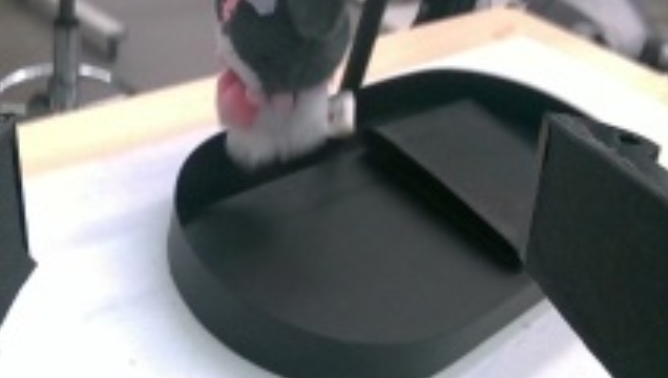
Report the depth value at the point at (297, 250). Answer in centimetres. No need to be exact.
34 cm or so.
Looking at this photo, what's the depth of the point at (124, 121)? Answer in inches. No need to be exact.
The point at (124, 121) sits about 16 in away.
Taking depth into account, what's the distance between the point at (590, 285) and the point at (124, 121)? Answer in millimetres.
~351 mm
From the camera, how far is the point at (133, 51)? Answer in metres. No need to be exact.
I'd say 1.75 m.
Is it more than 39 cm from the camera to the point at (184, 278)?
no
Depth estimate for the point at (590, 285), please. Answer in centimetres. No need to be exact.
Maybe 10 cm.
